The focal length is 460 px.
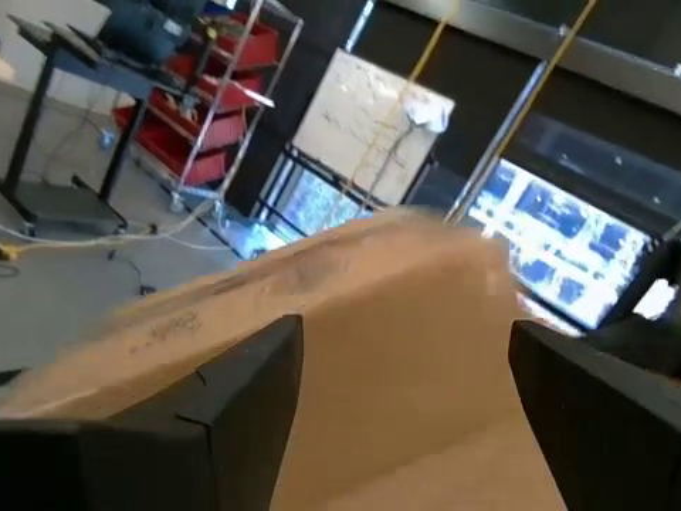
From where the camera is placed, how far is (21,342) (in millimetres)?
1691

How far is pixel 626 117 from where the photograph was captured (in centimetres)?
265.7

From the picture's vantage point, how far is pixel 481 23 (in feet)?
9.706

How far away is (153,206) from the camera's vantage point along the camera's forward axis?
3417 mm

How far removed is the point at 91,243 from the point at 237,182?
58.62 inches

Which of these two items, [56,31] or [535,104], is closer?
[56,31]

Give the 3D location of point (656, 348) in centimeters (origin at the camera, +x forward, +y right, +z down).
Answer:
(29.1, 20.7, 6.1)

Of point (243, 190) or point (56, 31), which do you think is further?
point (243, 190)

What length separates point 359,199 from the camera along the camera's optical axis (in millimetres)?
3251

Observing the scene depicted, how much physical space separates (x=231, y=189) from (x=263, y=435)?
12.915 feet

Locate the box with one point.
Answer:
[365,327]

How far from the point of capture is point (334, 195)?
11.279 feet

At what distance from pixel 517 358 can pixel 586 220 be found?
10.247 ft

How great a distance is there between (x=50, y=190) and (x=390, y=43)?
2.359 m

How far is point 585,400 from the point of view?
0.075m

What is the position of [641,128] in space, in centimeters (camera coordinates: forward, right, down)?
(262.5, 177.1, -74.5)

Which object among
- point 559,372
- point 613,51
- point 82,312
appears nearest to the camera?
point 559,372

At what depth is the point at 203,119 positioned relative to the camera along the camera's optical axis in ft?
11.011
